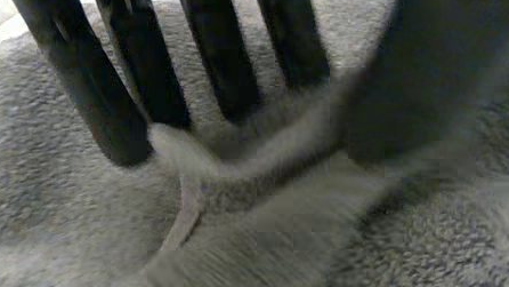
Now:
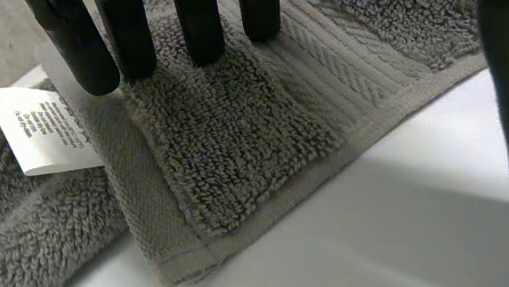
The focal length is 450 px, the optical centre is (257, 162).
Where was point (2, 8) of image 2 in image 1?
out of view
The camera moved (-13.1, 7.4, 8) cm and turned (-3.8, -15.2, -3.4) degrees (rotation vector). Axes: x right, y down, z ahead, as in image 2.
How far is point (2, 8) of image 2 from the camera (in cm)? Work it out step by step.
In image 1: out of view, so can't triangulate
Depth by eye ≈ 55.5 cm
